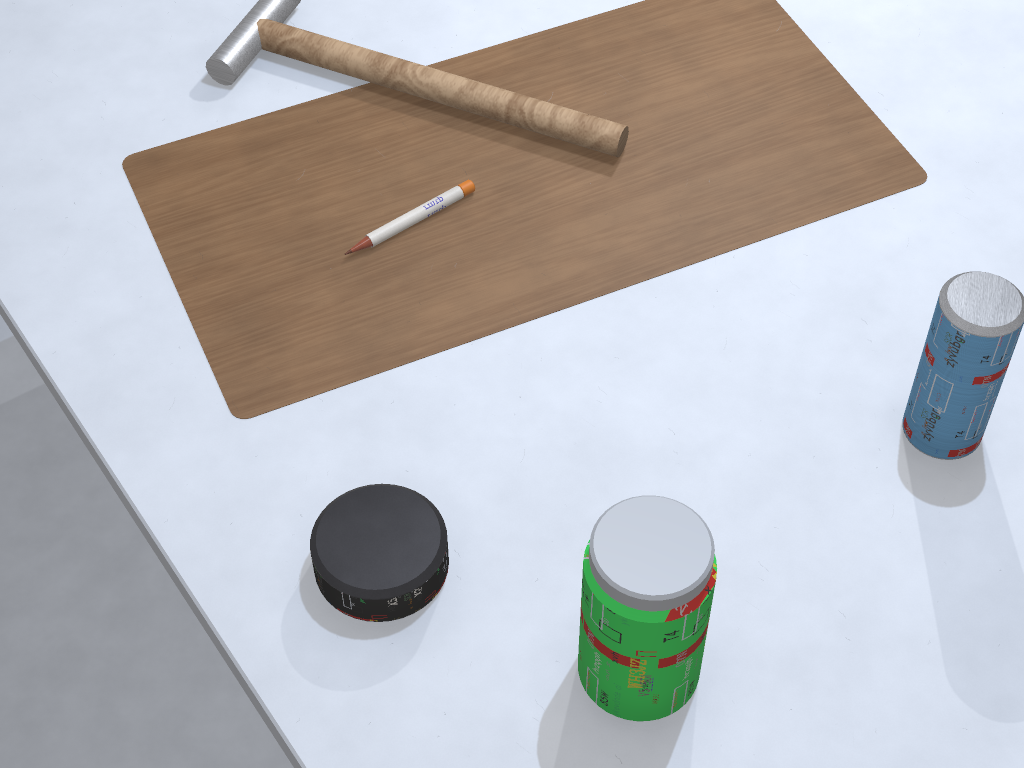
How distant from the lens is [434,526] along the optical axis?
1.025 meters

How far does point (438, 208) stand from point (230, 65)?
0.729ft

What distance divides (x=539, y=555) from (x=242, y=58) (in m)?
0.515

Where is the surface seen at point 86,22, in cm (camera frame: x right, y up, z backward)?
(-35.6, 30.2, -138.5)

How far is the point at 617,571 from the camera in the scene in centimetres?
88.2

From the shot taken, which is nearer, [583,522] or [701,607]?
[701,607]

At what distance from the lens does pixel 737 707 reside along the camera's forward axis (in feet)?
3.234

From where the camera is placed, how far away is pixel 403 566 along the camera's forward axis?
1007 millimetres

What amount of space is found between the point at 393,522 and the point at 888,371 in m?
0.367

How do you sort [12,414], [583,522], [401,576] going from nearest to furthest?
[401,576] < [583,522] < [12,414]

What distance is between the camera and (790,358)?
1154 mm

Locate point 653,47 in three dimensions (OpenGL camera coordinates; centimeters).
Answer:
(11.6, 27.6, -136.0)

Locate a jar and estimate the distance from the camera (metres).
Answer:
[645,607], 0.879 metres

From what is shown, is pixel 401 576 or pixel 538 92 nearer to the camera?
pixel 401 576

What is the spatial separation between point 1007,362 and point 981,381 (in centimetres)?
2.0

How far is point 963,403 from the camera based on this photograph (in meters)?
1.046

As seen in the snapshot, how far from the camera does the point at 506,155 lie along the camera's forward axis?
50.45 inches

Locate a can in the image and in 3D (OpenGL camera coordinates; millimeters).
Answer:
(380,552), at (-80, -103, -1014)

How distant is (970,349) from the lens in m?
1.007
